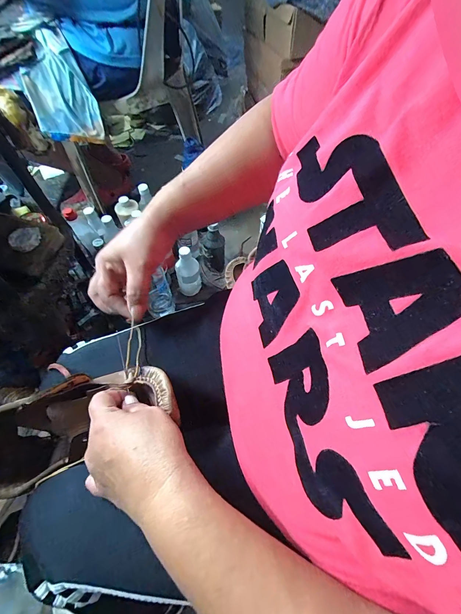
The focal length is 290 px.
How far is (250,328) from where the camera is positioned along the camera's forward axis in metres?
0.23

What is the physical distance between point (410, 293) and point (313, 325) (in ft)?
0.17

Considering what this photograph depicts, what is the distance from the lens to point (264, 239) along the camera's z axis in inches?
8.85

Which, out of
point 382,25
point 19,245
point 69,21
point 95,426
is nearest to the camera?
point 382,25

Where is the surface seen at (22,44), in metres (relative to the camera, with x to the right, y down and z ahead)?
(-0.449, -0.568, 0.620)

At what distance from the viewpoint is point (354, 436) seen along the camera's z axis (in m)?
0.13

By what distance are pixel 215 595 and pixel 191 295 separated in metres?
0.76

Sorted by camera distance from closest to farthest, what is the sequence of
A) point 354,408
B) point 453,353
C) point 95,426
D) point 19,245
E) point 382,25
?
point 453,353, point 354,408, point 382,25, point 95,426, point 19,245

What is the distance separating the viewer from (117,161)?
1.15 meters

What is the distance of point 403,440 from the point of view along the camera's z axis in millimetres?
115

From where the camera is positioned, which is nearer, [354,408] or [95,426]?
[354,408]

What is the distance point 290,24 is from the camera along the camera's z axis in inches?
30.13

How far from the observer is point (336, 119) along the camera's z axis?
18.7cm

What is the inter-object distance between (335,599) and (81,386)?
0.26 m

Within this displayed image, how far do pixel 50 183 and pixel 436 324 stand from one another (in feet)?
4.71

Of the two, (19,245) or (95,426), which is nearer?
(95,426)

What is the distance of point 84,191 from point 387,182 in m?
1.06

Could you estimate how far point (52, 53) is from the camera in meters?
0.64

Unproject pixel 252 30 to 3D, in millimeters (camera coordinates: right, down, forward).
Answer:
(71, -905, 937)

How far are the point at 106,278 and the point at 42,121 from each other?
0.69m

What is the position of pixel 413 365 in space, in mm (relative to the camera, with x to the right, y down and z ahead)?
(78, 25, 122)

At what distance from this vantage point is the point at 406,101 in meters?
0.15

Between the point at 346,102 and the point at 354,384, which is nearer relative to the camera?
the point at 354,384
